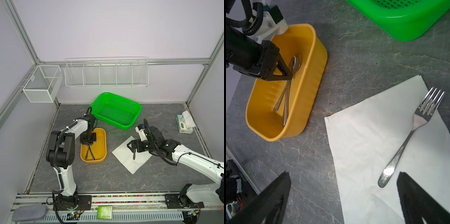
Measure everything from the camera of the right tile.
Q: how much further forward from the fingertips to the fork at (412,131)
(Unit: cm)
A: It's 9.7 cm.
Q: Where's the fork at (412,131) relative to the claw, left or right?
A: Right, I think.
